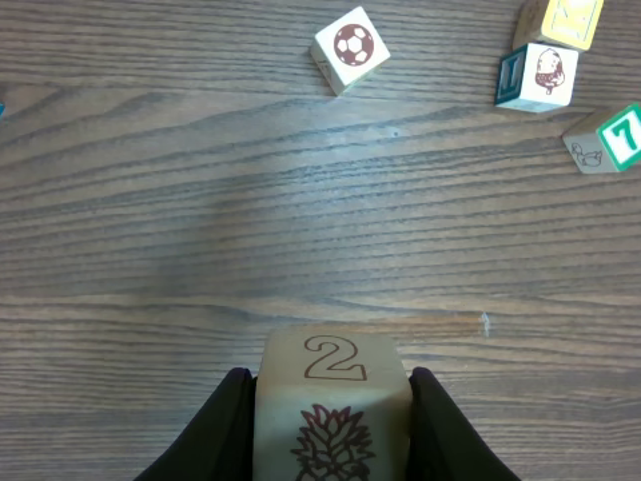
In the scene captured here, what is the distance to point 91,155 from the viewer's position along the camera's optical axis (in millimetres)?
247

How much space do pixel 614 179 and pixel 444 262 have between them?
0.417 ft

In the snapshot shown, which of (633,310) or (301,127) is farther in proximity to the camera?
(633,310)

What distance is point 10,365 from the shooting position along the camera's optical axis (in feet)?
0.83

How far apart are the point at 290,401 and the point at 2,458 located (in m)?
0.28

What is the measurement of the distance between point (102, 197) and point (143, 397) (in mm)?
125

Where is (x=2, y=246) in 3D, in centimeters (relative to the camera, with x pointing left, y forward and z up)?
(18.3, 24.7, -0.3)

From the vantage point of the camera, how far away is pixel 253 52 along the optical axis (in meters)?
0.25

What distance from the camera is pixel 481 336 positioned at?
287 mm

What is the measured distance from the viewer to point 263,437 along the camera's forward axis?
0.264 ft

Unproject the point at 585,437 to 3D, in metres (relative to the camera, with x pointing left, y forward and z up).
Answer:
(-0.188, 0.305, -0.140)

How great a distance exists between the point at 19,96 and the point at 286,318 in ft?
0.65

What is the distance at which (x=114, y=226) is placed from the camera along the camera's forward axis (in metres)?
0.25

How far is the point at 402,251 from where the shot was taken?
274mm

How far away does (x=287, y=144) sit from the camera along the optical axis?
258 mm

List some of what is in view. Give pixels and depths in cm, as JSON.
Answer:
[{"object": "football cube", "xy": [350, 50], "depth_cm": 22.6}, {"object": "pale wooden cube", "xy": [331, 400], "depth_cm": 7.9}, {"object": "teal-sided cube", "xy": [537, 76], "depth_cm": 23.9}]

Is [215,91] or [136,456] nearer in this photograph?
[215,91]

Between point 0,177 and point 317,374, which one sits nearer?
point 317,374
